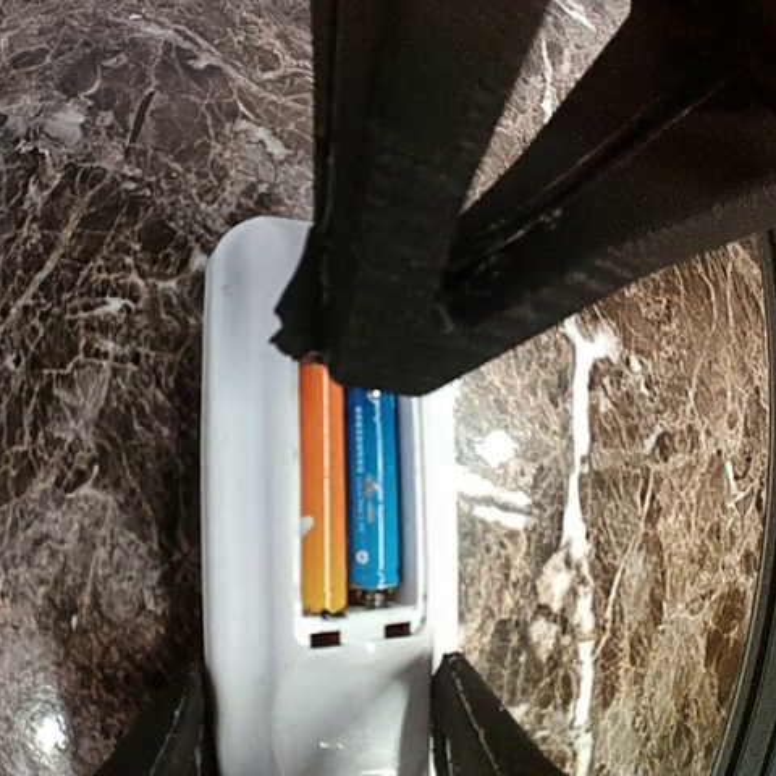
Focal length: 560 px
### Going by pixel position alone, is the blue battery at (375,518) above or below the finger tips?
above

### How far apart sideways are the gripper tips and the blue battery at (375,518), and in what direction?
right: 0.009 m

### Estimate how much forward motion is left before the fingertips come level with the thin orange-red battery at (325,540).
approximately 0.009 m

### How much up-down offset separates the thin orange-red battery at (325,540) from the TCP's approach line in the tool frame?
up: 0.028 m

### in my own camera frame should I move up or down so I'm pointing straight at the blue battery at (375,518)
up

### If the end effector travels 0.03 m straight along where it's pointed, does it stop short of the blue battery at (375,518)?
no

